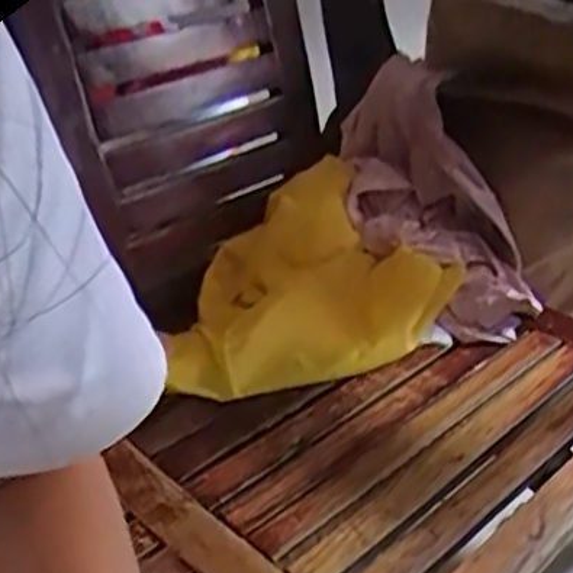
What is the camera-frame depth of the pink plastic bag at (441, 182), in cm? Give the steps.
Edge pixels: (376, 73), (505, 343)
True size across the line of sight ≈ 34.5 cm
Apparent size = √((505 − 376)² + (343 − 73)²) = 299 px
Focal length ≈ 870 px
Depth = focal length × true size / apparent size = 870 × 34.5 / 299 = 100.4 cm
